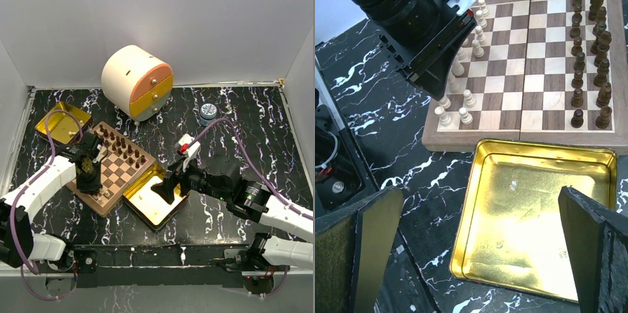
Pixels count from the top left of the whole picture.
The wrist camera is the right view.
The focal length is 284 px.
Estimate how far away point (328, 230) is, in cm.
8.5
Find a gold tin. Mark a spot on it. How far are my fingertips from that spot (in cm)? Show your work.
Where the fingertips would meet: at (478, 192), depth: about 14.9 cm
Gold tin: at (542, 148), depth: about 35.5 cm
Forward = object depth - fingertip depth = 35.5 - 14.9 = 20.6 cm
Right of the fingertips: about 7.0 cm
Down from the fingertips: about -3.1 cm
Total distance = sqrt(forward^2 + right^2 + down^2) = sqrt(20.6^2 + 7.0^2 + (-3.1)^2) = 22.0 cm
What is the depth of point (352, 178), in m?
0.434
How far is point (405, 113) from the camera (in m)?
0.469
